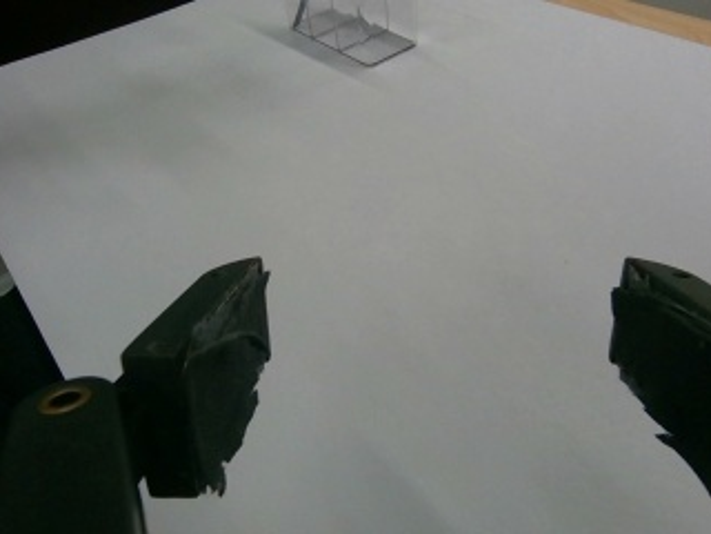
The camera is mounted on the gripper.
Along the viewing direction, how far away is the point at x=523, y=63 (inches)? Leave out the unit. 15.1
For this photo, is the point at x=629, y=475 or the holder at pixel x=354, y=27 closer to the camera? point at x=629, y=475
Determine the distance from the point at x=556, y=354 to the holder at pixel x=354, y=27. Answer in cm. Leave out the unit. 36.1
